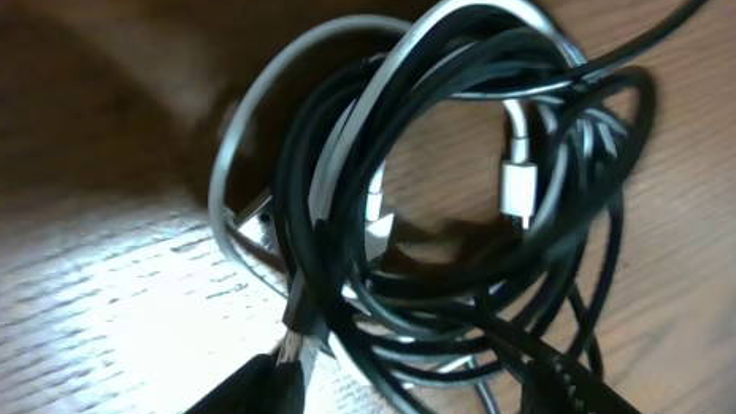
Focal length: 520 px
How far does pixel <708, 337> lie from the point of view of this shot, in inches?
Its depth is about 10.3 in.
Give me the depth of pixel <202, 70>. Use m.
It's about 0.113 m away.
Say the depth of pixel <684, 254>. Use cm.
22.4 cm from the camera.
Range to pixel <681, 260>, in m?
0.225 m, roughly.
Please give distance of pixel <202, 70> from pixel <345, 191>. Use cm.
Roughly 4.0 cm.
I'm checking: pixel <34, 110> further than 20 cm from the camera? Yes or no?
no
